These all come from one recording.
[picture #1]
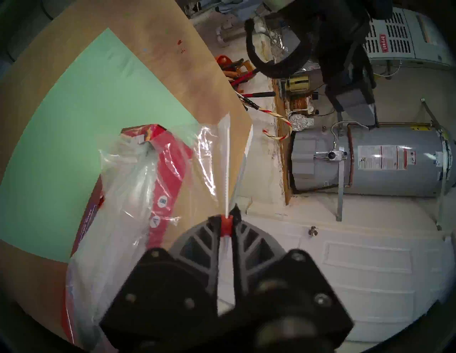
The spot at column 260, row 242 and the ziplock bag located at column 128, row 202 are 4.9 inches apart.
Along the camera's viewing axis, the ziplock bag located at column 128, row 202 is 6.0 inches out.
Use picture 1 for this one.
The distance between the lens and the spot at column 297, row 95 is 57.8 inches.
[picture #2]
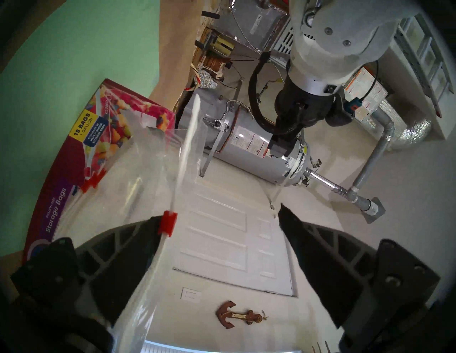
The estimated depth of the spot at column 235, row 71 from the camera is 70.4 inches.
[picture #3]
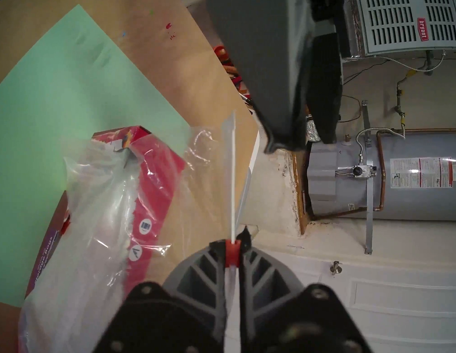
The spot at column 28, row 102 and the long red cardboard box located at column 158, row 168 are 5.0 inches apart.
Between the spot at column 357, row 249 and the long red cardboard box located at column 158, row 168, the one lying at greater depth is the spot at column 357, row 249.
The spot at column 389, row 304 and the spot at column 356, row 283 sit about 8.4 inches from each other.
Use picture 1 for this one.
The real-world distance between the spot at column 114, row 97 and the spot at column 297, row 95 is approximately 62.9 inches.
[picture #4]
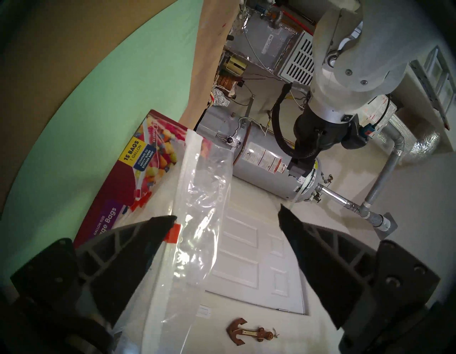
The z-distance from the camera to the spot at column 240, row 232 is 61.4 inches.
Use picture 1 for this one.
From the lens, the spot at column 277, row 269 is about 2.7 inches away.
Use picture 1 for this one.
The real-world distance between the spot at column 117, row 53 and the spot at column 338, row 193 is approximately 62.7 inches.
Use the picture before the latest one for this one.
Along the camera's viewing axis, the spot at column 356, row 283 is 45.3 inches out.
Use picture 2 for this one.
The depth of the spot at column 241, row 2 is 41.0 inches.
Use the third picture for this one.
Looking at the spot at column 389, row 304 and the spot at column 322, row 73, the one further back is the spot at column 389, row 304.
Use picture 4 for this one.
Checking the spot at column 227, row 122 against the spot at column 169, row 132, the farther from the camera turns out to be the spot at column 227, row 122.
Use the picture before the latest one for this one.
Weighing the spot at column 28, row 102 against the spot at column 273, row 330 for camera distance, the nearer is the spot at column 273, row 330.
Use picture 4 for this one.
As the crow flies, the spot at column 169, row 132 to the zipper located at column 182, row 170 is 1.8 inches.
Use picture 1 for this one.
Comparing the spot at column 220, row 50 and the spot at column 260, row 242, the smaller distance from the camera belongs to the spot at column 260, row 242.
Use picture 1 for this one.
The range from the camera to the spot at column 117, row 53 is 7.6 inches.
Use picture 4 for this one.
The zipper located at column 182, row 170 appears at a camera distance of 6.6 inches.
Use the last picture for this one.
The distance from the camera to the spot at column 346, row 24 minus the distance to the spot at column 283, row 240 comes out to -63.7 inches.
